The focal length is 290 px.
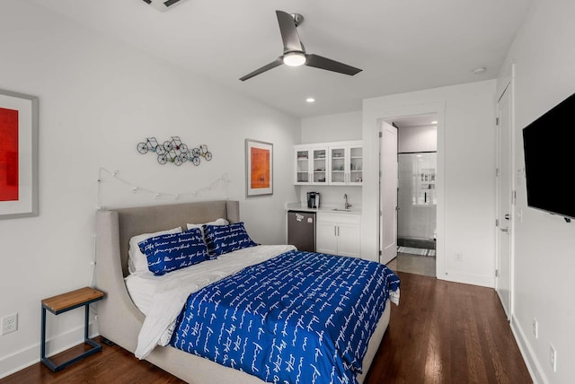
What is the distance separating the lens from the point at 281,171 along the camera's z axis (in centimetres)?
532

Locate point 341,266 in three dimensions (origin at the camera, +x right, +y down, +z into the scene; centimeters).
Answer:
(50, 68, 267)

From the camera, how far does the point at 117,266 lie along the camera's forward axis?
8.06ft

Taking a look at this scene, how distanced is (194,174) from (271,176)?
1.68 m

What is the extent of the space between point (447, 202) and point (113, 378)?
165 inches

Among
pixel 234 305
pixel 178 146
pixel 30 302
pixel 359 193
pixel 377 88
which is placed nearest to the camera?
pixel 234 305

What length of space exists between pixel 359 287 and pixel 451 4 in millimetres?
2252

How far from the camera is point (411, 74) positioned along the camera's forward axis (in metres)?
3.57

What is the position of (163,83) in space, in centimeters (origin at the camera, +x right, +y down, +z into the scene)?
(-137, -120, 320)

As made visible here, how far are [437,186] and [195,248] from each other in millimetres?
3358

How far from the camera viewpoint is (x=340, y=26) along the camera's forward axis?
8.20ft

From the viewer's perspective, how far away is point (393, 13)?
2.30 meters

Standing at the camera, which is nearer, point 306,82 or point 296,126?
point 306,82

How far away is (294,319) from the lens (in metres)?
1.66

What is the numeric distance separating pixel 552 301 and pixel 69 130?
375 cm

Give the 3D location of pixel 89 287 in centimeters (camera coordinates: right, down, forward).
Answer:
(-175, 84, 256)

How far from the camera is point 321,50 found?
9.69ft

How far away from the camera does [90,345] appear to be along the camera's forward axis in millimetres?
2498

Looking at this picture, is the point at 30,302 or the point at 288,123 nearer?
the point at 30,302

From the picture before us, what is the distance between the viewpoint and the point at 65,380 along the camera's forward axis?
2.06 meters

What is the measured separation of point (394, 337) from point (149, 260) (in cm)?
230

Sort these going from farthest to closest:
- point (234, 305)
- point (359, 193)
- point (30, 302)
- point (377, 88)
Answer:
1. point (359, 193)
2. point (377, 88)
3. point (30, 302)
4. point (234, 305)

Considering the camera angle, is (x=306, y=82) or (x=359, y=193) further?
(x=359, y=193)
